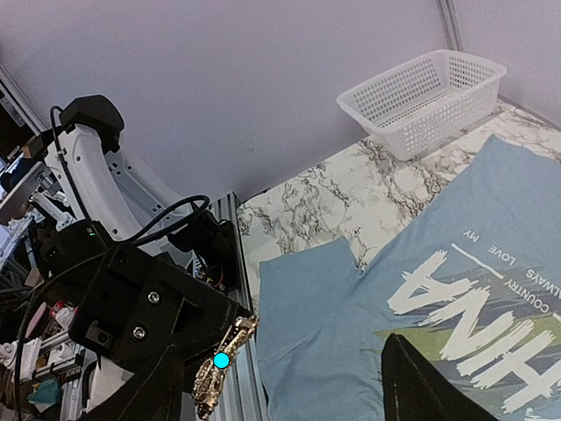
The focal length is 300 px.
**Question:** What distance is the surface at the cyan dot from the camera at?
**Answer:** About 0.099 metres

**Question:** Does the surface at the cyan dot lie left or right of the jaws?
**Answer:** Left

